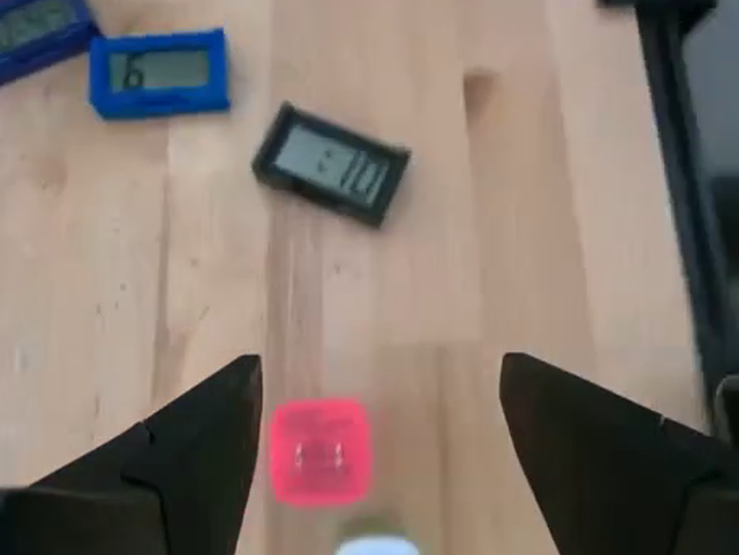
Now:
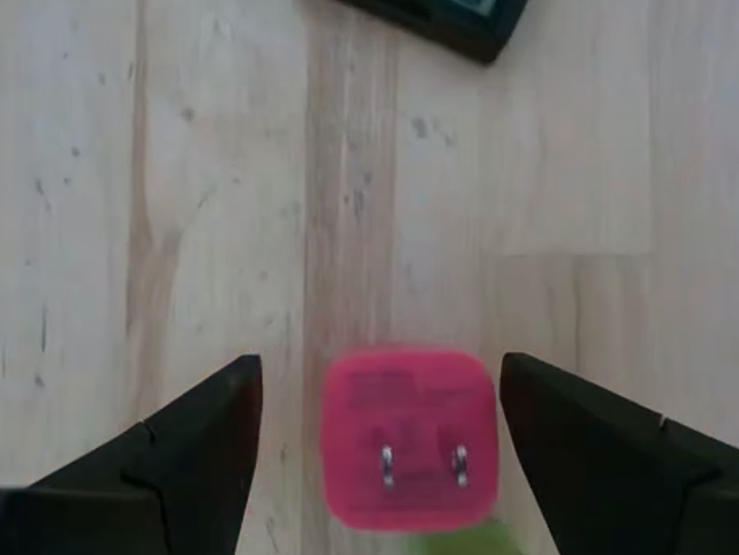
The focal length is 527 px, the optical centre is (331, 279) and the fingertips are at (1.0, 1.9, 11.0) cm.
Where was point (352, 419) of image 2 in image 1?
[290, 438]
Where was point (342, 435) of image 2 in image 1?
[284, 448]
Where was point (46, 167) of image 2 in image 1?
[103, 297]
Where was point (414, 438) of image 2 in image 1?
[326, 451]
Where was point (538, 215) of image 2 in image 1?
[411, 319]
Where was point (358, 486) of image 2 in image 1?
[293, 478]
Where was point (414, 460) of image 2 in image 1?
[324, 462]
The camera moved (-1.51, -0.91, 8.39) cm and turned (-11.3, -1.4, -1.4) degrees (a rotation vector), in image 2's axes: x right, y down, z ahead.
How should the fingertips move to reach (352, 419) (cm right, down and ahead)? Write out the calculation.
Match in image 1: (290, 438)
Lens distortion: small
With the camera's turn undone = (290, 438) rotated by (11.3, 1.4, 1.4) degrees = (302, 329)
Disparity in y = 329 - 419 = -90 px
Pixels from centre = 329 - 279 = 50 px
Depth = (focal length * move down - pixels from centre * move ahead) / disparity = (527 * (-0.91) - 50 * 8.39) / (-90) = (-479.57 - 419.5) / (-90) = -899.07 / (-90) = 10.0 cm
Right of the camera = (x - centre x) * depth / focal length = (352 - 331) * 10.0 / 527 = 0.4 cm
Down from the camera = (y - centre y) * depth / focal length = (419 - 279) * 10.0 / 527 = 2.7 cm
Offset = (right, down, depth) - fingertips = (0.4, 2.7, 10.0) - (1.0, 1.9, 11.0) = (-0.6, 0.8, -1.0) cm
Between the fingers? yes
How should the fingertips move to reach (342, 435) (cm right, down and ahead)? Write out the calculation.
Match in image 1: (284, 448)
Lens distortion: small
With the camera's turn undone = (284, 448) rotated by (11.3, 1.4, 1.4) degrees = (296, 338)
Disparity in y = 338 - 435 = -97 px
Pixels from centre = 338 - 279 = 59 px
Depth = (focal length * move down - pixels from centre * move ahead) / disparity = (527 * (-0.91) - 59 * 8.39) / (-97) = (-479.57 - 495.01) / (-97) = -974.58 / (-97) = 10.0 cm
Right of the camera = (x - centre x) * depth / focal length = (342 - 331) * 10.0 / 527 = 0.2 cm
Down from the camera = (y - centre y) * depth / focal length = (435 - 279) * 10.0 / 527 = 3.0 cm
Offset = (right, down, depth) - fingertips = (0.2, 3.0, 10.0) - (1.0, 1.9, 11.0) = (-0.8, 1.1, -1.0) cm
Between the fingers? yes
